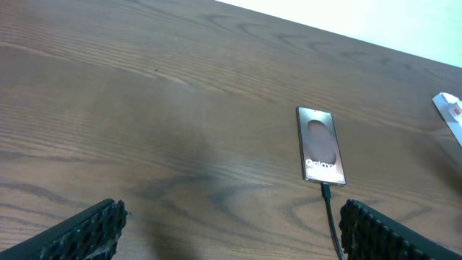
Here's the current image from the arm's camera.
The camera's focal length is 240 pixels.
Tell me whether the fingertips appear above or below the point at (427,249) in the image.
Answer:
above
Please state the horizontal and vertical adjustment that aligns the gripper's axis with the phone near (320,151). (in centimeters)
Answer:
16.1 cm right, 15.3 cm down
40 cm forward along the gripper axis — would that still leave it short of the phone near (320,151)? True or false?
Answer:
false
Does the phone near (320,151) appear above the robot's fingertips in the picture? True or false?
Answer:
true
